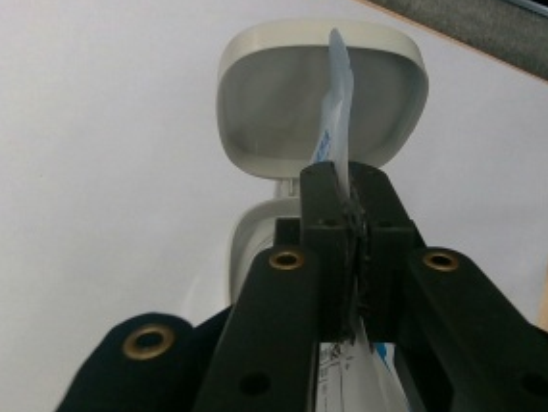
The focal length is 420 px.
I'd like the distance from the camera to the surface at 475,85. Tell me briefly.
The surface at 475,85 lies at roughly 0.344 m from the camera.
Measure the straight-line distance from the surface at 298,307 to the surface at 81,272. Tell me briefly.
The surface at 81,272 lies at a distance from the surface at 298,307 of about 0.241 m.
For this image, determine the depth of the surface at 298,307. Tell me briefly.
From the viewpoint of this photo, the surface at 298,307 is 0.067 m away.
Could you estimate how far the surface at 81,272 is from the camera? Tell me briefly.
The surface at 81,272 is at a depth of 0.272 m.
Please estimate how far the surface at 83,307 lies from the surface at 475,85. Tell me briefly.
Measured in 3D, the distance from the surface at 83,307 to the surface at 475,85 is 0.342 m.
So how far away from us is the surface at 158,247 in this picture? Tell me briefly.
The surface at 158,247 is at a depth of 0.280 m.
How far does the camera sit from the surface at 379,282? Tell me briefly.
The z-distance from the camera to the surface at 379,282 is 0.087 m.
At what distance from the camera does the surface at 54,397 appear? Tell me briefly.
From where the picture was taken, the surface at 54,397 is about 0.244 m away.
